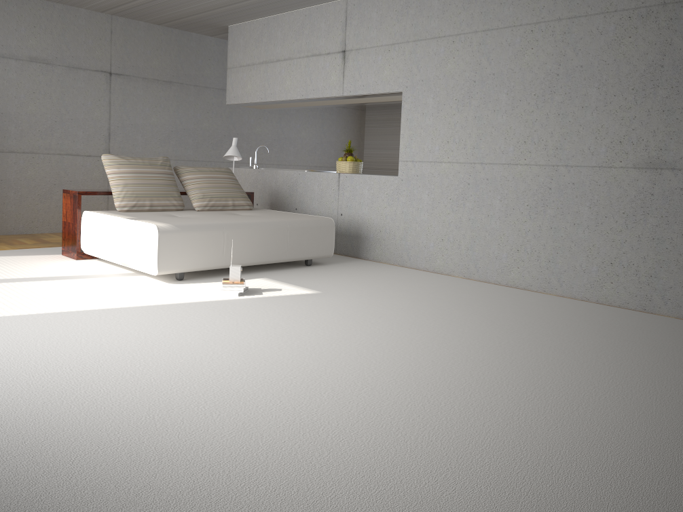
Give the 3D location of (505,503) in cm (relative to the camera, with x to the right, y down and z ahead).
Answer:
(54, 81, 204)

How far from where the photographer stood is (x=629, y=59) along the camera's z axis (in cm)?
489

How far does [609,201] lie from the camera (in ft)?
16.8

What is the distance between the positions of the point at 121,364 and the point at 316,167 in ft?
28.9

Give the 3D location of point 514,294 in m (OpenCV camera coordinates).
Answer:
(1.57, 0.35, 5.49)

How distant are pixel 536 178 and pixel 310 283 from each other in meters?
2.32

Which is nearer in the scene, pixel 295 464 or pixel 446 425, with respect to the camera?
pixel 295 464

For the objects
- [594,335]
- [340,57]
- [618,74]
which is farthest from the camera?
[340,57]

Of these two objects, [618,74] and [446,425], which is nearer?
[446,425]

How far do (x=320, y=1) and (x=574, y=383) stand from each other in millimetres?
5787

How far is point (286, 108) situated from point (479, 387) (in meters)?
6.93

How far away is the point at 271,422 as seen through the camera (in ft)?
8.43

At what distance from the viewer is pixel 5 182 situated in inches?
308

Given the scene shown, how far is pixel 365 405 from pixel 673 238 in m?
3.34

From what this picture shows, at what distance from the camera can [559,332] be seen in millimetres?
4229

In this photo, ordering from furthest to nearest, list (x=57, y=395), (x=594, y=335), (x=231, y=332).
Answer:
(x=594, y=335)
(x=231, y=332)
(x=57, y=395)

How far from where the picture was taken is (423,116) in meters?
6.42

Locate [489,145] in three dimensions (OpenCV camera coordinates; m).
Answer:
(1.47, -1.10, 5.88)

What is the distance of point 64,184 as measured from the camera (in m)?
8.35

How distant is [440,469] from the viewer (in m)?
2.24

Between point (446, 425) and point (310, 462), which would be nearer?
point (310, 462)

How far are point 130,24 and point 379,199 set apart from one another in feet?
15.9

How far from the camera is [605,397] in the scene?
3.04m
